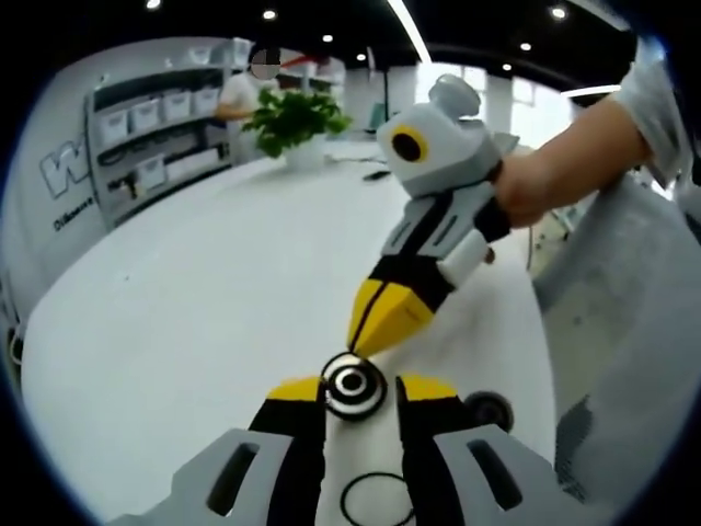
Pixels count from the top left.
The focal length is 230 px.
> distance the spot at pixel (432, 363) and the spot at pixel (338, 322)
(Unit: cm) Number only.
8.7
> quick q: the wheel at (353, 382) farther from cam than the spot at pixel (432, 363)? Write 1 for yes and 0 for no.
0
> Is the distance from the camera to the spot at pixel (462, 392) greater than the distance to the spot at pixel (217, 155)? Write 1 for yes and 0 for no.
0
